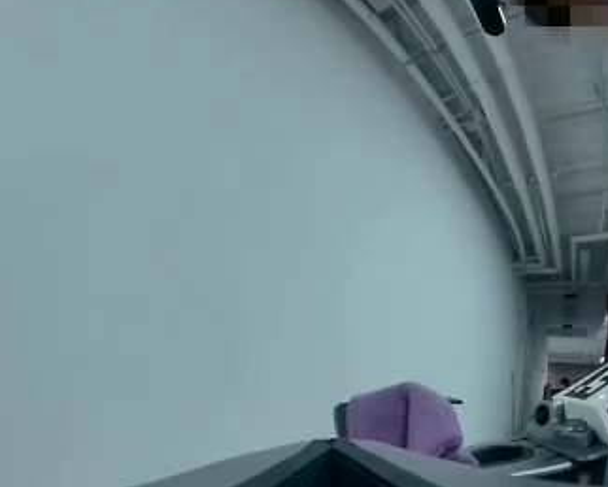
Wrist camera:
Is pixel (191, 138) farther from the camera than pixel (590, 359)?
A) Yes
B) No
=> B)
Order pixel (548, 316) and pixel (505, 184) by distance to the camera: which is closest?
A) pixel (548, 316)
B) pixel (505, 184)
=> B)
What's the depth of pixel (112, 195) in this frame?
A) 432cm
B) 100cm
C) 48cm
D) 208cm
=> C)
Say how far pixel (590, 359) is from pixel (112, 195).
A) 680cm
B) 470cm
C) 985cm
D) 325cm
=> B)
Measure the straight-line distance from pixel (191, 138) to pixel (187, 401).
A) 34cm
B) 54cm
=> B)
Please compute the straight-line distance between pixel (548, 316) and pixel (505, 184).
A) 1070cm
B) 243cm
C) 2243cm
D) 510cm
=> B)
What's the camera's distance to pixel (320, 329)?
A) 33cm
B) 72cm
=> B)
